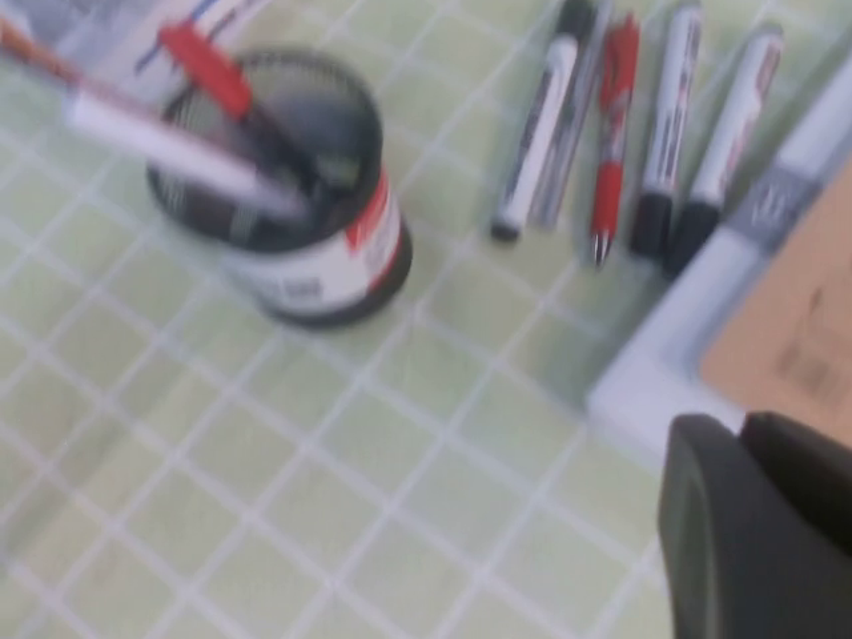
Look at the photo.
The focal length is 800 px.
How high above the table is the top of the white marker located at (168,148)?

14.8 cm.

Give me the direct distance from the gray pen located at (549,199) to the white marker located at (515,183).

1.8 cm.

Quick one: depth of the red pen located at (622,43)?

41.0 cm.

